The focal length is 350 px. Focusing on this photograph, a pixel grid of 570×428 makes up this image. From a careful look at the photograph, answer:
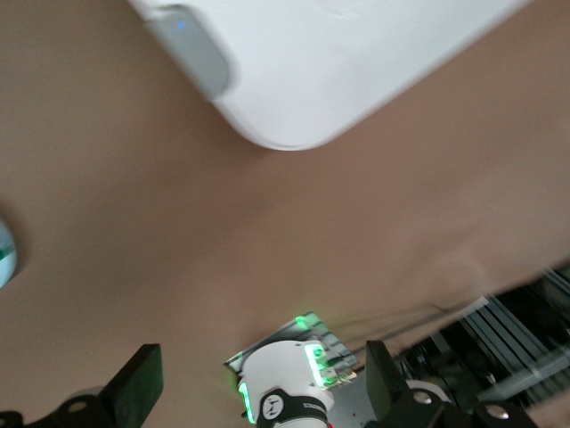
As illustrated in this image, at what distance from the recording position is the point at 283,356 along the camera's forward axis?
63.0 cm

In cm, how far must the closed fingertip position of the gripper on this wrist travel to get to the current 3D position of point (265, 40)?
20.8

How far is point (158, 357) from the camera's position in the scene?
0.482 feet

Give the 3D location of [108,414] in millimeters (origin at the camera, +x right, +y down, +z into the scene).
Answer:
(-53, 58, 101)

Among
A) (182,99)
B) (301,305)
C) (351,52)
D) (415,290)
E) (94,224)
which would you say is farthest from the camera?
(415,290)

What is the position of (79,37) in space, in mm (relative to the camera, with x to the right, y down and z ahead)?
(-215, -187, 353)

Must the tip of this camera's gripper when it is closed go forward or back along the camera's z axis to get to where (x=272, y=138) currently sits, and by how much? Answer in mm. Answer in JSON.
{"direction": "forward", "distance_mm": 123}

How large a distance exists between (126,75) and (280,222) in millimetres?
272

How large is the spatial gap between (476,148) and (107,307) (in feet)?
2.02

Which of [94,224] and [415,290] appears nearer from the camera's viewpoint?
[94,224]

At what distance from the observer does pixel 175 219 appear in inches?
18.87

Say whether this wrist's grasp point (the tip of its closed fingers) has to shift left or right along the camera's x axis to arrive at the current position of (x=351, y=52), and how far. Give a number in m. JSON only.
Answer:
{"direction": "right", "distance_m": 0.059}

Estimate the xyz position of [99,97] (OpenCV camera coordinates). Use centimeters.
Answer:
(-21.2, -13.5, 38.5)

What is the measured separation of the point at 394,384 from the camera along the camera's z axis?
11.5 centimetres

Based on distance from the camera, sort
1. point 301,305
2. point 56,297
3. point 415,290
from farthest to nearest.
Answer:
point 415,290
point 301,305
point 56,297

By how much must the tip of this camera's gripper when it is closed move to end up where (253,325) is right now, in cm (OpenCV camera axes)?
(-5.1, 12.8, 44.9)

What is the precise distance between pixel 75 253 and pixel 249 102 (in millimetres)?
363

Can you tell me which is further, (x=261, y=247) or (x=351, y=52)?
(x=261, y=247)

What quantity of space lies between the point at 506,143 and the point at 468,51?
0.544ft

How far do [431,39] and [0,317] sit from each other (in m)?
0.65

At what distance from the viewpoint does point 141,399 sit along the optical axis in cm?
12.9

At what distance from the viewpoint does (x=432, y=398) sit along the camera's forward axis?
0.10 metres

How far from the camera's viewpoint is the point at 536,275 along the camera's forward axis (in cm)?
70.4

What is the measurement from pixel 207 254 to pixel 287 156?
0.19m

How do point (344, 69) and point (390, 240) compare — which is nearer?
point (344, 69)

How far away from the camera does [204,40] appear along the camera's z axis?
241 millimetres

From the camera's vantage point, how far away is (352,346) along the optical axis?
0.70 meters
